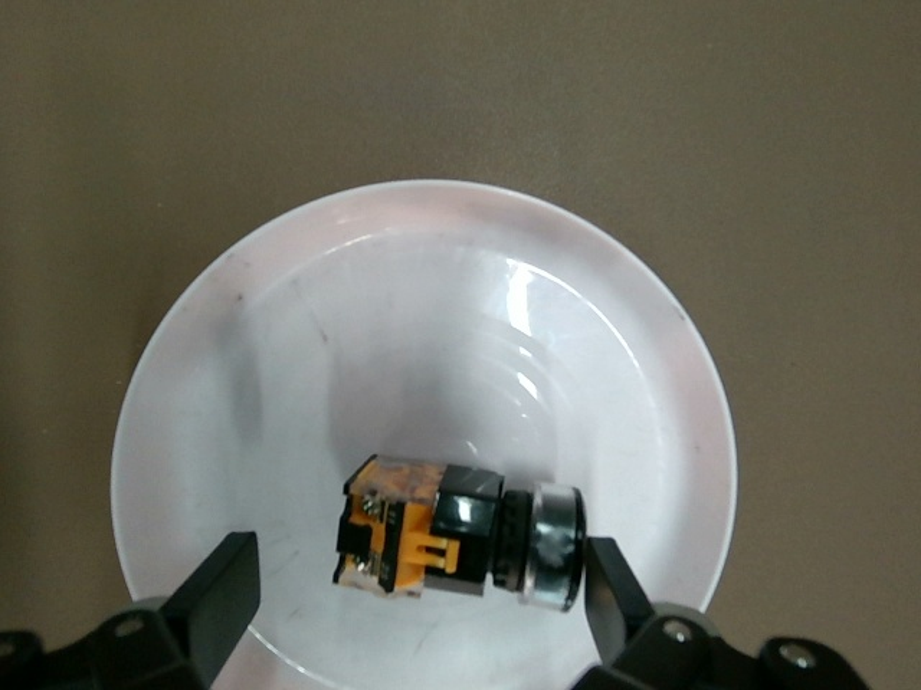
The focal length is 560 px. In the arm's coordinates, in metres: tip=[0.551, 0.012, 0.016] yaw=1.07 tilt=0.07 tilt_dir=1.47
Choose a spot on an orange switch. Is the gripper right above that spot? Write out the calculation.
Orange switch: pixel (461, 539)
Going straight down, the gripper lands at: (427, 549)
Gap right in the picture ≈ 0.009 m
Gap up in the picture ≈ 0.013 m
Picture right, in the arm's axes = (cos(yaw), sin(yaw)) = (cos(1.07), sin(1.07)) = (0.480, 0.877)
Picture up, in the arm's axes = (-sin(yaw), cos(yaw)) = (-0.877, 0.480)
Move = gap right × picture right + gap up × picture up = 0.009 × (0.480, 0.877) + 0.013 × (-0.877, 0.480) = (-0.007, 0.014) m
New position = tip + move = (0.551, 0.012) + (-0.007, 0.014) = (0.544, 0.026) m
Length of the move = √((-0.007)² + 0.014²) = 0.016 m
Lined up (within 0.02 m)? 0.016 < 0.02, so yes
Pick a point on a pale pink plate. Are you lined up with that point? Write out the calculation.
Pale pink plate: pixel (432, 316)
Going straight down, the gripper lands at: (427, 549)
Gap right in the picture ≈ 0.003 m
Gap up in the picture ≈ 0.068 m
Picture right, in the arm's axes = (cos(yaw), sin(yaw)) = (cos(1.07), sin(1.07)) = (0.480, 0.877)
Picture up, in the arm's axes = (-sin(yaw), cos(yaw)) = (-0.877, 0.480)
Move = gap right × picture right + gap up × picture up = 0.003 × (0.480, 0.877) + 0.068 × (-0.877, 0.480) = (-0.058, 0.035) m
New position = tip + move = (0.551, 0.012) + (-0.058, 0.035) = (0.493, 0.047) m
Length of the move = √((-0.058)² + 0.035²) = 0.068 m
Lined up (within 0.02 m)? 0.068 ≥ 0.02, so no
